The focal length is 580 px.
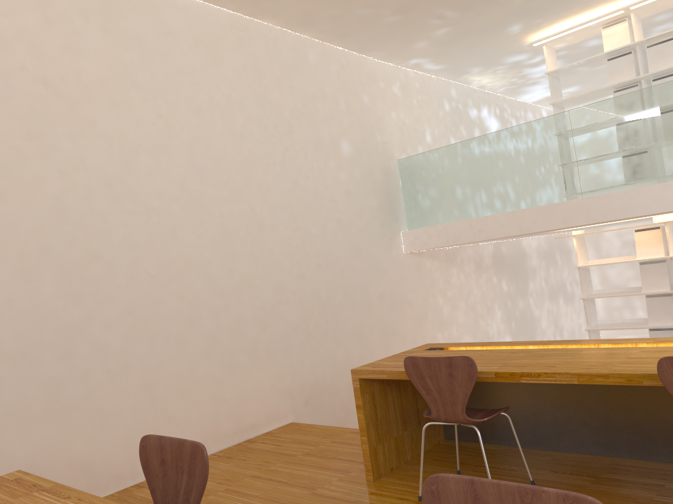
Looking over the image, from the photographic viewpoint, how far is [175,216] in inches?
162

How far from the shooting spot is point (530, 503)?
109 centimetres

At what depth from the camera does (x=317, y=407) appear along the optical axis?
4.90 m

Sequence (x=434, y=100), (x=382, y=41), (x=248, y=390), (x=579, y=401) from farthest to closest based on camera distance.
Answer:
1. (x=434, y=100)
2. (x=382, y=41)
3. (x=248, y=390)
4. (x=579, y=401)

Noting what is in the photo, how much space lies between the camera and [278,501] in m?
3.03

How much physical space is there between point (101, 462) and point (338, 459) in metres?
1.44

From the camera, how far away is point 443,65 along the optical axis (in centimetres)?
665

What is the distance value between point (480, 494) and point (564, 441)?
7.45 ft

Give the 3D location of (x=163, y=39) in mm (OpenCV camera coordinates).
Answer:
(-1256, -1552, 4242)

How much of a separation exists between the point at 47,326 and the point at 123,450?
91 cm

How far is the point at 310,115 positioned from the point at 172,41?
143 cm

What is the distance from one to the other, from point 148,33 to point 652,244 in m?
4.89

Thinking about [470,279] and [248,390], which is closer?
[248,390]

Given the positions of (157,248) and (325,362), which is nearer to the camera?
(157,248)

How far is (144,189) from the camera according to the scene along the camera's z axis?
3976mm

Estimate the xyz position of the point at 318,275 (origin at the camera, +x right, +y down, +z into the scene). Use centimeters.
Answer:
(-16, 20, 511)

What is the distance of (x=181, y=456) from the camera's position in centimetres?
181

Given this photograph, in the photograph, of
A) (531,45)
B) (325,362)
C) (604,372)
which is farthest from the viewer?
(531,45)

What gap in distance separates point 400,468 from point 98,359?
1.93 metres

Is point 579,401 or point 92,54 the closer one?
point 579,401

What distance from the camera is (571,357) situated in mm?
2648

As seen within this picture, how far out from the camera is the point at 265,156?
190 inches

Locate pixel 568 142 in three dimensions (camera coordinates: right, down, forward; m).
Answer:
(1.98, -0.94, 4.99)
